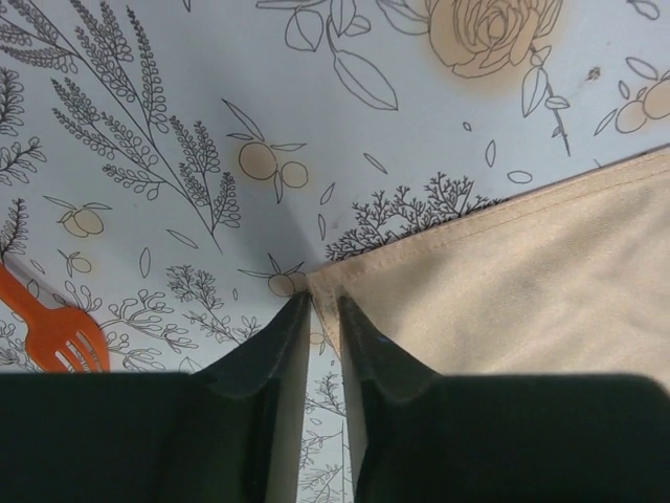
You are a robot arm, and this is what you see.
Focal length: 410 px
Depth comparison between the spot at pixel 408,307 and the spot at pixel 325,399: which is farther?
The spot at pixel 325,399
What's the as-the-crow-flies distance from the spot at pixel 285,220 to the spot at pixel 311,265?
Approximately 2.0 cm
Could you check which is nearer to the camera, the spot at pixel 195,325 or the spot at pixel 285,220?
The spot at pixel 285,220
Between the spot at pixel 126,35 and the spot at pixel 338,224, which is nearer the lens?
The spot at pixel 126,35
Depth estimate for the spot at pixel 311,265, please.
Approximately 14.1 cm
